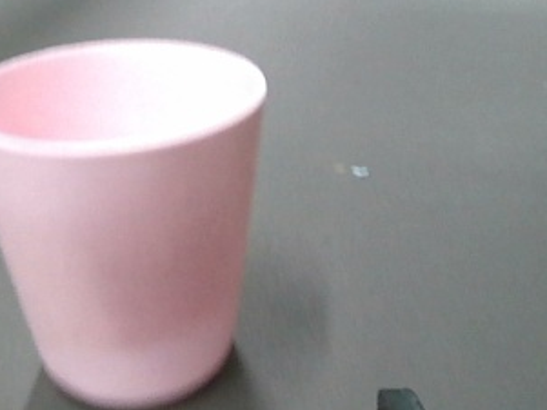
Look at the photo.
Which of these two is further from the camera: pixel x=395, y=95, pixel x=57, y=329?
Pixel x=395, y=95 is more distant.
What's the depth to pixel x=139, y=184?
14.7 cm from the camera.
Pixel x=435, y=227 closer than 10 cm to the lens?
nope
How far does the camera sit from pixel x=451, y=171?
It's about 31.3 cm away.
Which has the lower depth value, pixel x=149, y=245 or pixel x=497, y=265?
That would be pixel x=149, y=245.
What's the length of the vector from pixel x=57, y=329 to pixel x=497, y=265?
~15.0 cm
